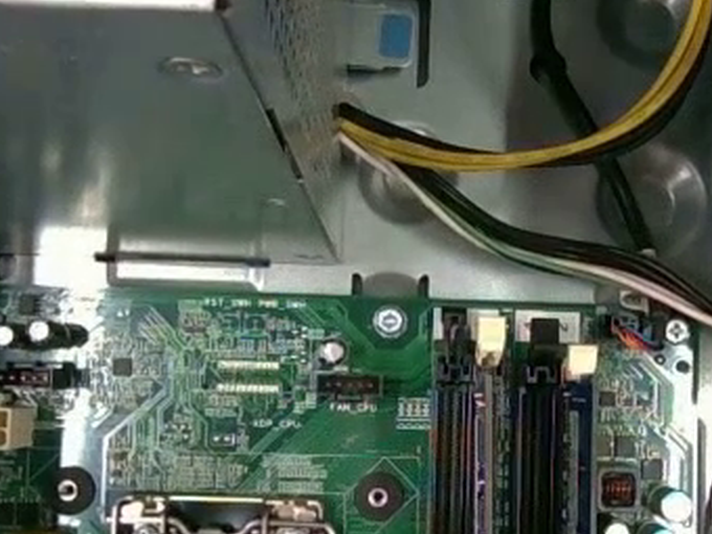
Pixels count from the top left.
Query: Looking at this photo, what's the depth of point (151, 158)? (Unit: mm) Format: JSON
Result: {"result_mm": 120}
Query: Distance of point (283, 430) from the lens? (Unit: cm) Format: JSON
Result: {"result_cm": 20.6}
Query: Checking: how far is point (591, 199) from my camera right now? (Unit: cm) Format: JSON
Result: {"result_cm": 22.1}
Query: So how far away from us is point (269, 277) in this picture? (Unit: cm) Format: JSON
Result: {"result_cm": 21.7}
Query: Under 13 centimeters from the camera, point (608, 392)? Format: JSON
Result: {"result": false}
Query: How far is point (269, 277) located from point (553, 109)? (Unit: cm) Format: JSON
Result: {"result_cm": 8.9}
